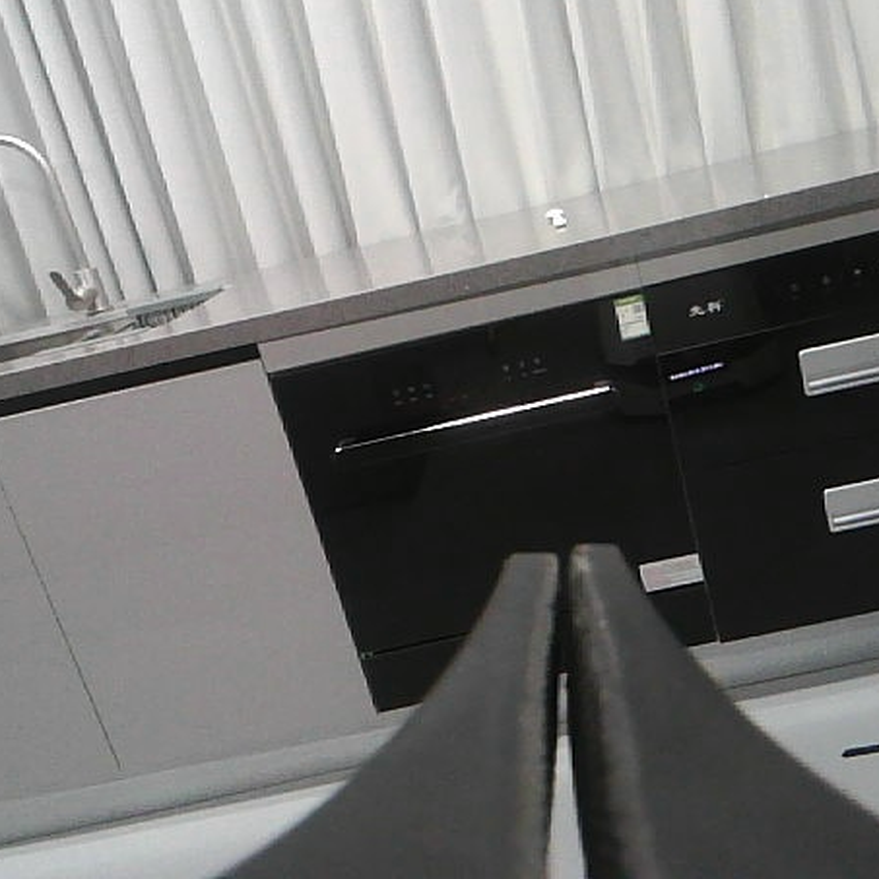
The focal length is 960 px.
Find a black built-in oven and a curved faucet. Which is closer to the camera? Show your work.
Black built-in oven: at (458, 451), depth ~ 150.3 cm
Curved faucet: at (84, 292), depth ~ 190.3 cm
Comparison: 150.3 < 190.3
Closer: black built-in oven
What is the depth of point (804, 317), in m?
1.458
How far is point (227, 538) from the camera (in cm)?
153.3
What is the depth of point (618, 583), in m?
0.107
